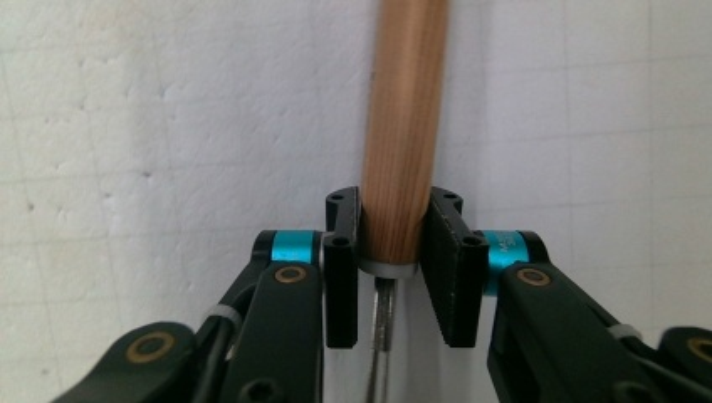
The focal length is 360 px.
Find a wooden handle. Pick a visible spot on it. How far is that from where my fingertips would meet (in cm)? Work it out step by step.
Where the fingertips would meet: at (389, 222), depth ≈ 11.2 cm
Wooden handle: at (407, 79), depth ≈ 8.0 cm
Forward = object depth - fingertip depth = 8.0 - 11.2 = -3.2 cm
Right of the fingertips ≈ 0.1 cm
Down from the fingertips ≈ -3.3 cm
Straight-line distance = sqrt(forward^2 + right^2 + down^2) = sqrt((-3.2)^2 + 0.1^2 + (-3.3)^2) = 4.6 cm
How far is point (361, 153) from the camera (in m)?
0.105
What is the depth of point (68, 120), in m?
0.107
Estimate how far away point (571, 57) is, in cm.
10.2
